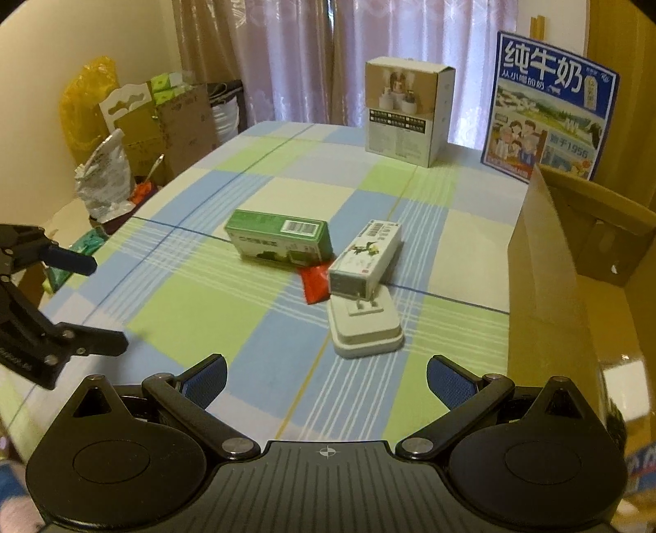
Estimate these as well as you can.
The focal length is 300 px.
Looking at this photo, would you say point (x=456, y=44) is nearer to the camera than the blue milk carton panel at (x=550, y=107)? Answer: No
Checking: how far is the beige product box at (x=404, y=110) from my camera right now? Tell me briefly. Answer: Close to 44.8 cm.
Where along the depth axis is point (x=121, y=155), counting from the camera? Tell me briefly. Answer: About 89.7 cm from the camera.
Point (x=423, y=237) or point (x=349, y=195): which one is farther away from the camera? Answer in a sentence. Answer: It would be point (x=349, y=195).
